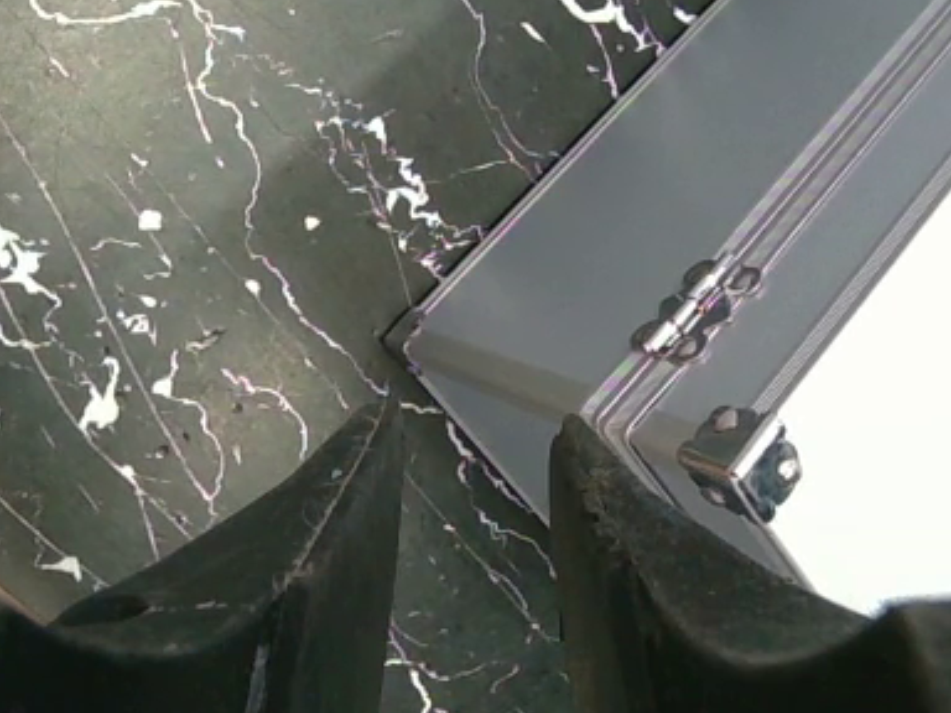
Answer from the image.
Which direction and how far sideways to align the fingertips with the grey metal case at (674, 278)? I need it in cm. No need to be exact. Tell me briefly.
5 cm to the right, approximately.
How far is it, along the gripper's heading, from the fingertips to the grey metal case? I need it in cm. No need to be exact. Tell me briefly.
About 8 cm, forward only.
